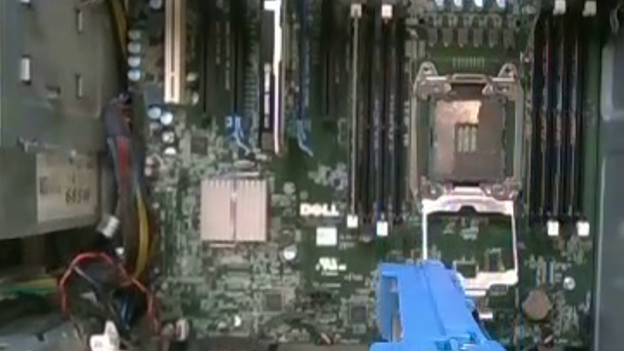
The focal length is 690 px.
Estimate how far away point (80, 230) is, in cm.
45.4
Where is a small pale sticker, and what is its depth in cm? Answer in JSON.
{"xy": [64, 177], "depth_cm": 39.8}
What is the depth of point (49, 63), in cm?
37.2
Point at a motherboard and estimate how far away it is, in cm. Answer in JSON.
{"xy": [365, 94], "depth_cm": 47.3}
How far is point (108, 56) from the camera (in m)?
0.452
